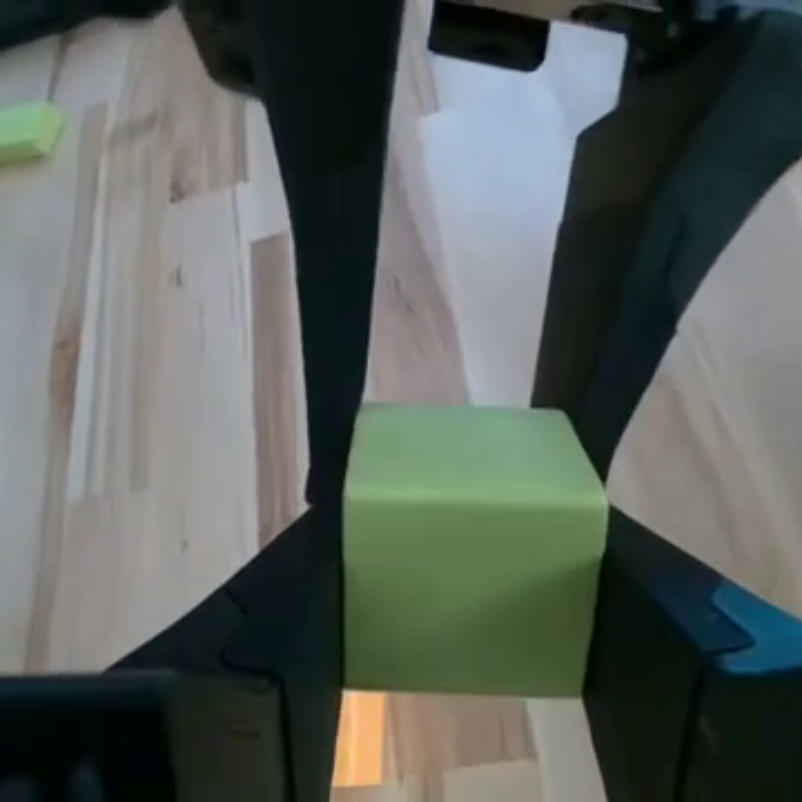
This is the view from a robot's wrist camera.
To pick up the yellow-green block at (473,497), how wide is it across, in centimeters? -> Looks like 3.0cm.
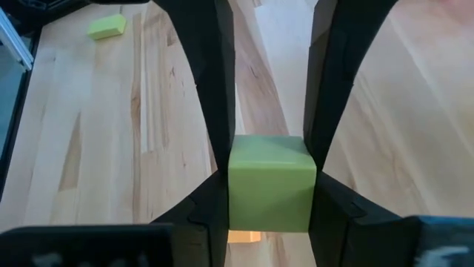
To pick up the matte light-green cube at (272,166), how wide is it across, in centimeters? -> Looks like 3.0cm.
